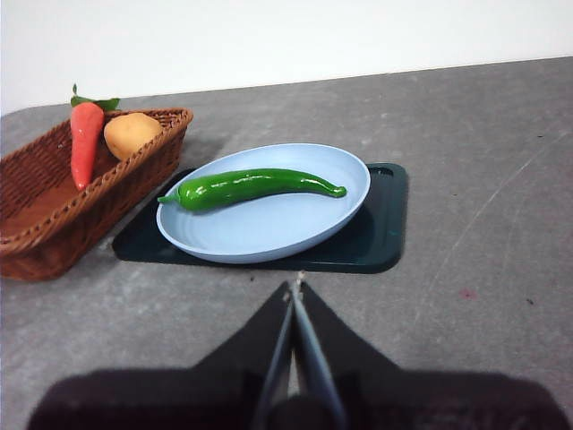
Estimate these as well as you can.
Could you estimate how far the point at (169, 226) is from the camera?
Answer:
14.4 in
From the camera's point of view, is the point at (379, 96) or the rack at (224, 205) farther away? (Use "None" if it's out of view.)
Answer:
None
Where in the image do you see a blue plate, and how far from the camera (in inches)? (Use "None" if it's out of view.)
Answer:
(269, 235), 14.0 in
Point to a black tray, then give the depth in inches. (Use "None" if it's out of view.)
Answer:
(380, 233), 13.1 in
